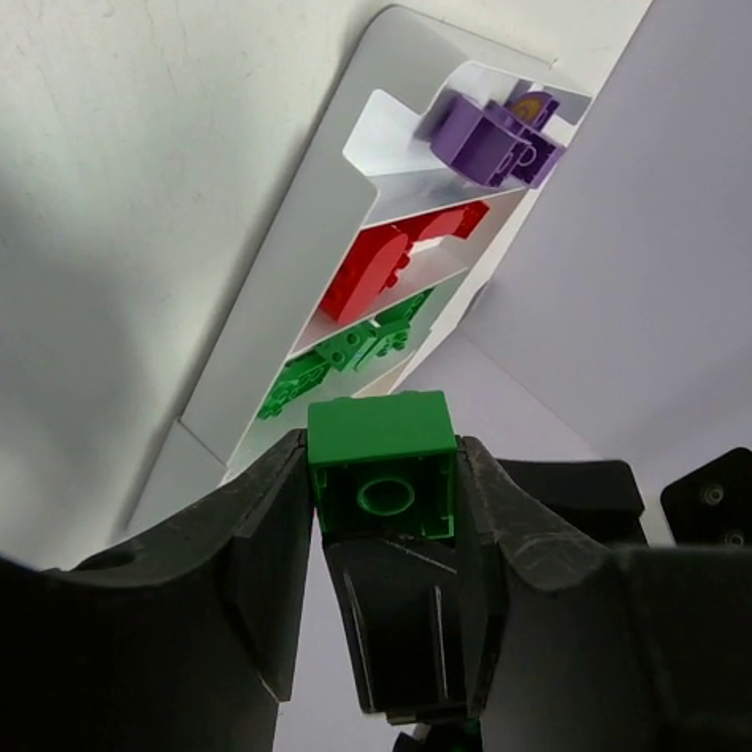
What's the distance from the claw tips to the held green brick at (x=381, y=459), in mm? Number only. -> 18
